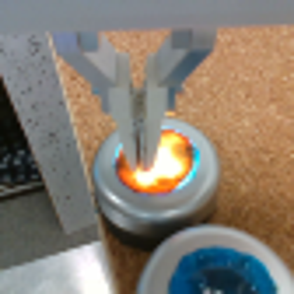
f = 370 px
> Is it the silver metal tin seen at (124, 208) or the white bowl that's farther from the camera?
silver metal tin
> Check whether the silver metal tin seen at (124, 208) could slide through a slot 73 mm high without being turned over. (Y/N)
Y.
